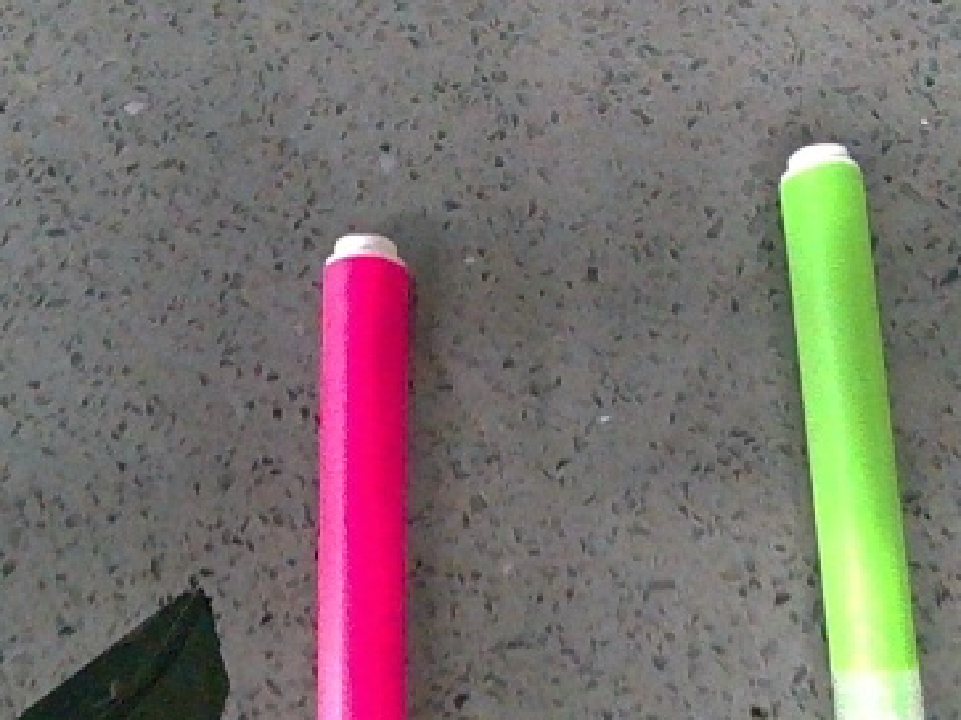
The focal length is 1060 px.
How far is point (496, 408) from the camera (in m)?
0.198
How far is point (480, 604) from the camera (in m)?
0.190
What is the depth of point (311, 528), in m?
0.194
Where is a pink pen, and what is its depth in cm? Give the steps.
Location: (366, 591)
Opposite edges: (318, 616), (406, 616)
Size in pixels = 406 - 318 = 88 px
Physical size ≈ 1.5 cm
Depth = focal length · physical size / size in pixels = 1060 · 1.5 / 88 = 18.1 cm
